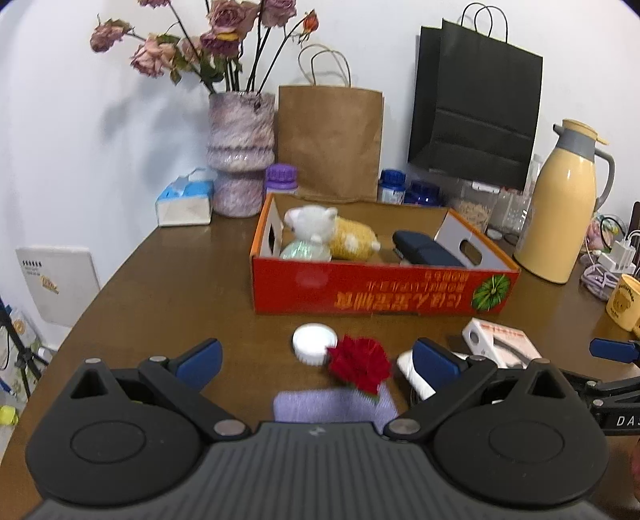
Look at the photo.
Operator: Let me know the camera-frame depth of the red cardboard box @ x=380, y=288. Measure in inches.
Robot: I'd estimate 12.0 in.
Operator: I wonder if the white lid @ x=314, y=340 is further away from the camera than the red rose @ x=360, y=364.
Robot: yes
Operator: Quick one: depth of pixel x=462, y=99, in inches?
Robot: Close to 17.8 in.
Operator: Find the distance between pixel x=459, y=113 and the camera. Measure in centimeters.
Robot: 46.5 cm.
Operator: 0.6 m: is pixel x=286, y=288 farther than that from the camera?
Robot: no
